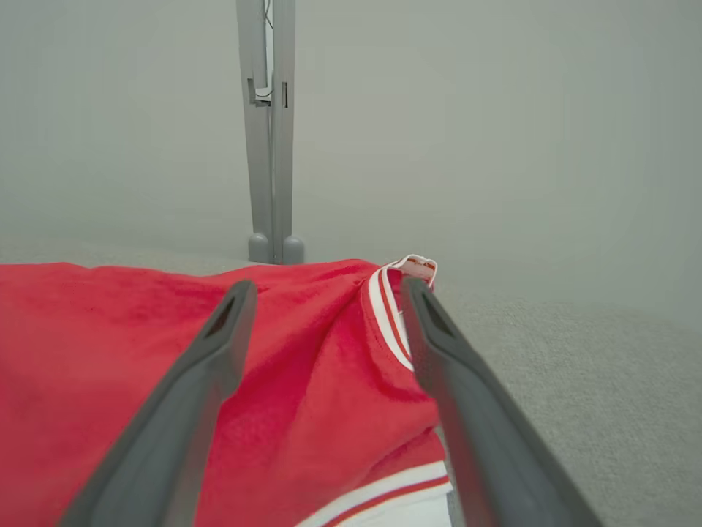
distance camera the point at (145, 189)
around 62.5 cm
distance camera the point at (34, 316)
around 24.8 cm
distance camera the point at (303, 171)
around 59.8 cm
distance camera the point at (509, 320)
around 35.6 cm
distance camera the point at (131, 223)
around 66.5 cm
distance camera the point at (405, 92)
around 52.8 cm
